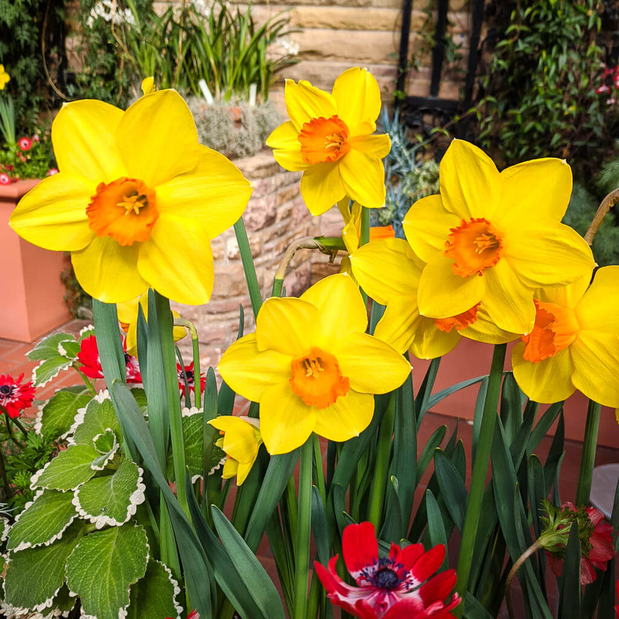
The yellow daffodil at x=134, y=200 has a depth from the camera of 370 mm.
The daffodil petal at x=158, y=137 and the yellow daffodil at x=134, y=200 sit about 27 mm from each other.
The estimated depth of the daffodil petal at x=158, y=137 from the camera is 367 mm.
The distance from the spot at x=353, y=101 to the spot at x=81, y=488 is 242 mm.
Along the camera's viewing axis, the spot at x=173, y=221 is 372 mm out.
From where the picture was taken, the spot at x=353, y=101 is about 430 mm away.
